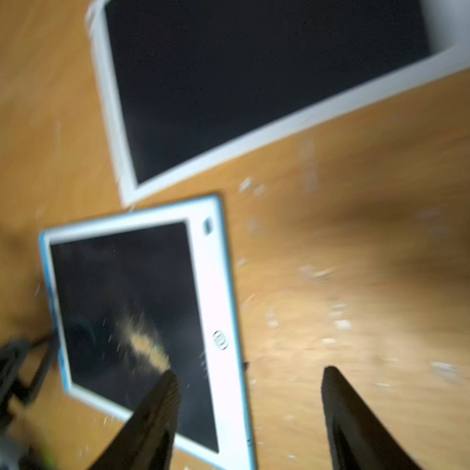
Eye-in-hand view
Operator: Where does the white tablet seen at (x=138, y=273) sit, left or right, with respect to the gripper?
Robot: left
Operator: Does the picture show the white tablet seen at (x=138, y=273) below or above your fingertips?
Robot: above
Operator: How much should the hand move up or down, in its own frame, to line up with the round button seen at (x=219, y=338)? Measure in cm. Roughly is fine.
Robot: down 6 centimeters
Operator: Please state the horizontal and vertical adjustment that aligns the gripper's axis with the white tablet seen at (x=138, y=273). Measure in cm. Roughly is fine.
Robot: left 9 centimeters and down 4 centimeters
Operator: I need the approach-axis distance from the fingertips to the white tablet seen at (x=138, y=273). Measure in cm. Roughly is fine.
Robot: roughly 12 centimeters
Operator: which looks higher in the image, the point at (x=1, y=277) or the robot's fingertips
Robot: the point at (x=1, y=277)
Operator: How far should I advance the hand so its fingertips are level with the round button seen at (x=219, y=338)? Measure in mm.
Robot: roughly 72 millimeters
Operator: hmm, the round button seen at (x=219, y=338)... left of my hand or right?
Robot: left
